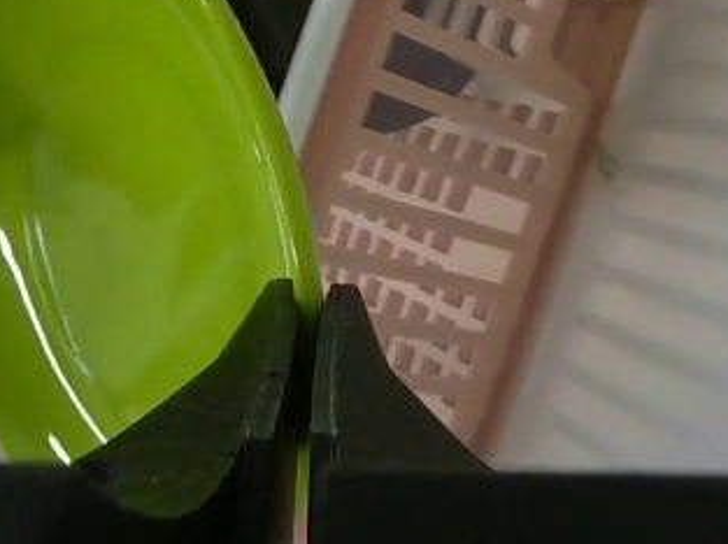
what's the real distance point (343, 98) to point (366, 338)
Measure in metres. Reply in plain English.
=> The estimated distance from point (366, 338) to point (343, 98) is 0.199 m.
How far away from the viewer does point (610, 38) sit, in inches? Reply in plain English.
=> The z-distance from the camera to point (610, 38) is 15.3 in.
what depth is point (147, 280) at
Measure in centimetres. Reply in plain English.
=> Point (147, 280) lies at roughly 19.0 cm from the camera.
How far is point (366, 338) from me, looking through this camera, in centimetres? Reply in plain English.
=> Along the camera's viewing axis, point (366, 338) is 11.5 cm out.
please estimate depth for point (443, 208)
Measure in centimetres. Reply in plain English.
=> Relative to the camera, point (443, 208) sits at a depth of 35.7 cm.
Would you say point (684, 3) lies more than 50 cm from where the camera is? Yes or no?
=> No.
